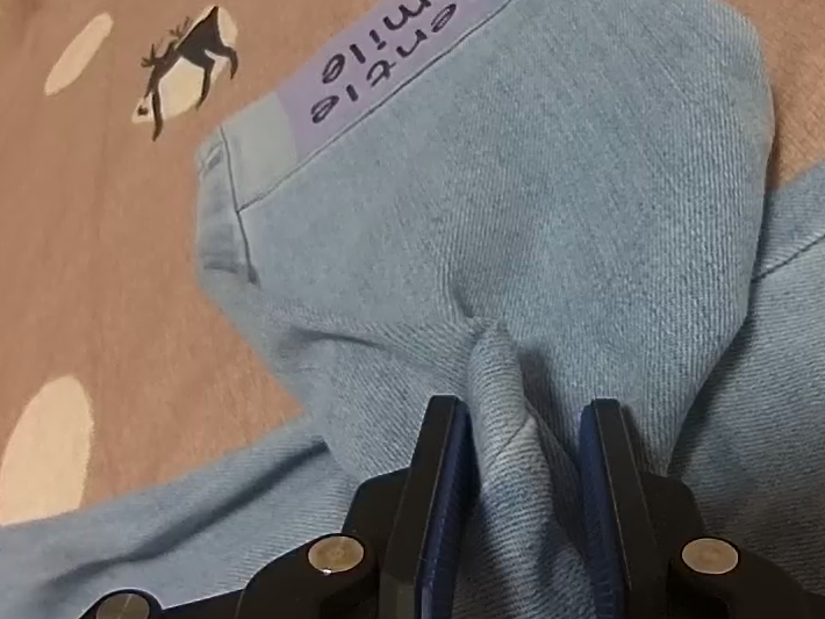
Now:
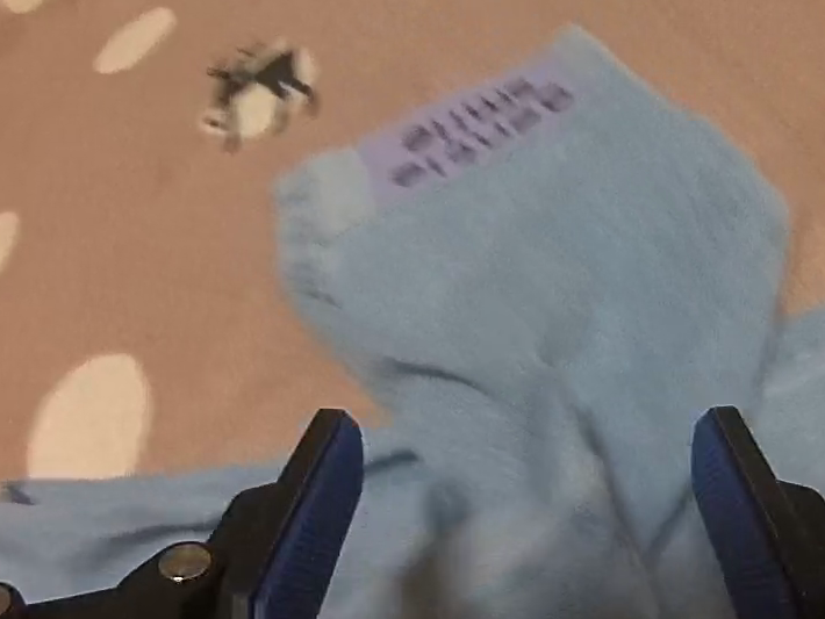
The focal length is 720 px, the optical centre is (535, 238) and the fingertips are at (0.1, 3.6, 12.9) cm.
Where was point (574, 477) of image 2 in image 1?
[500, 447]
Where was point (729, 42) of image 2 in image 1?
out of view
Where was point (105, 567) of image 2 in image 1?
[55, 614]
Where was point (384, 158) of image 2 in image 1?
[302, 98]
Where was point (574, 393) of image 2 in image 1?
[514, 332]
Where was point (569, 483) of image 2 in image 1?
[495, 455]
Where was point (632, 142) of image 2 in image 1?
[565, 7]
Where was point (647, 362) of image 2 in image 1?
[597, 274]
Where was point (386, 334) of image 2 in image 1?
[299, 300]
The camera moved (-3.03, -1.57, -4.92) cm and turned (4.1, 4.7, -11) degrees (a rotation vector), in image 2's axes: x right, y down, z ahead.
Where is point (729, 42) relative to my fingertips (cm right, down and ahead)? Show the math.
Same point in image 1: out of view, so can't triangulate
Depth by eye ≈ 28.4 cm
Right of the camera ≈ 8.0 cm
Down from the camera ≈ -8.2 cm
From the fingertips = (right, down, depth) − fingertips = (8.0, -8.2, 28.4) − (0.1, 3.6, 12.9) = (7.9, -11.8, 15.5) cm
If I closed now, would that point be between the fingertips? no
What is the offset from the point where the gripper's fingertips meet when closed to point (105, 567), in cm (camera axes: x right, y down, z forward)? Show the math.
Same point in image 1: (55, 614)
Lens distortion: too large to triangulate
Depth by eye ≈ 17.4 cm
Right of the camera ≈ -13.2 cm
Down from the camera ≈ 10.1 cm
From the fingertips = (right, down, depth) − fingertips = (-13.2, 10.1, 17.4) − (0.1, 3.6, 12.9) = (-13.3, 6.5, 4.5) cm
If I closed now, would that point be between the fingertips? no
